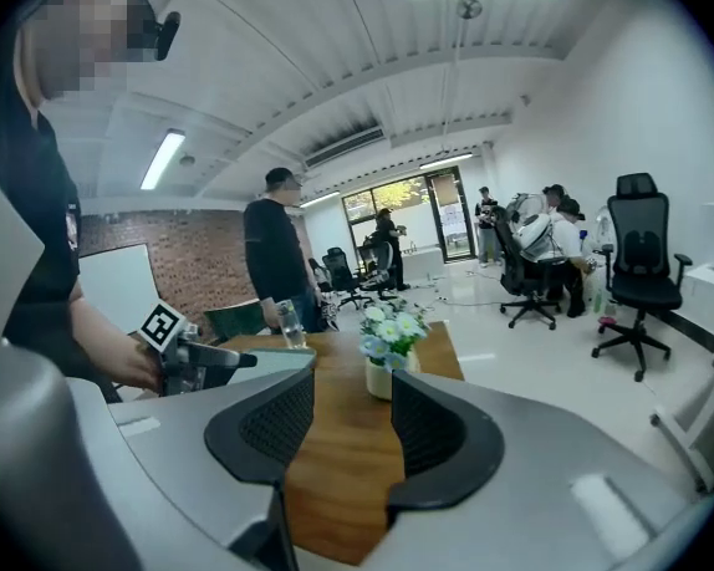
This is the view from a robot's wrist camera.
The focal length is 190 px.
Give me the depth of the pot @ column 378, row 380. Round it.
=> Roughly 1 ft.
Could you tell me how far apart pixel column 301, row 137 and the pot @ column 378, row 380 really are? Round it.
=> I get 11 ft.
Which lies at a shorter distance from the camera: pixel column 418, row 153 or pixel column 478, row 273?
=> Pixel column 478, row 273 is the nearer one.
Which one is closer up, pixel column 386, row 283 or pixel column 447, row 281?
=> Going with pixel column 386, row 283.
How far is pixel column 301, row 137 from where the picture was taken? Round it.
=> That's 8 ft.
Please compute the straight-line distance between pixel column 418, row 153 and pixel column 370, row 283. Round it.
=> Looks like 12 ft.
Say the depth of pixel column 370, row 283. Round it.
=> Maybe 9 ft.
